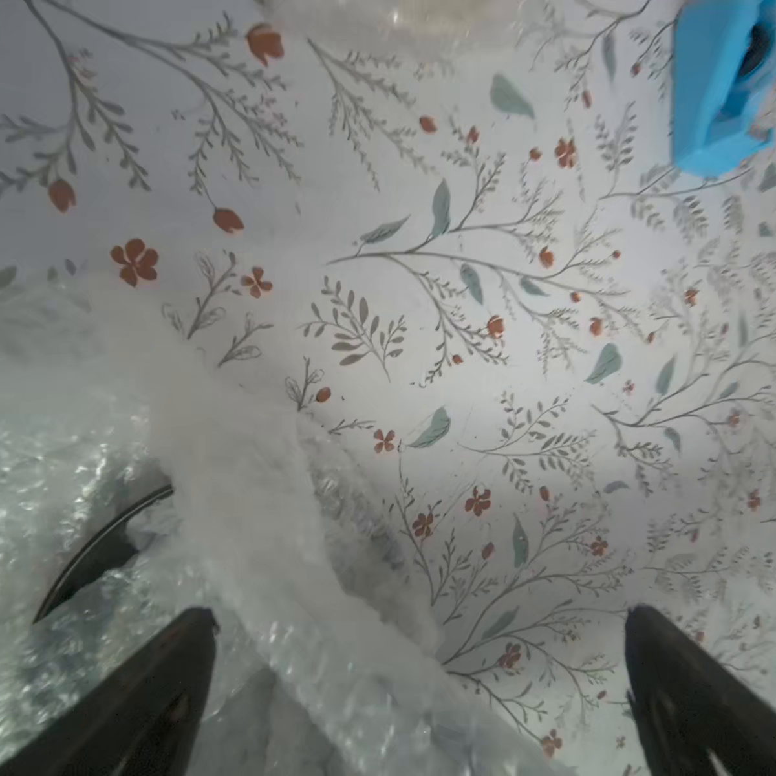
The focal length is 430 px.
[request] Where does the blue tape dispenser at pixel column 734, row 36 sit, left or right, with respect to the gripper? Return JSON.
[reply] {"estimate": "right"}
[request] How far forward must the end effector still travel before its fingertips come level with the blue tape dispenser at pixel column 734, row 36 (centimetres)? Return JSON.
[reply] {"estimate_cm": 26.1}
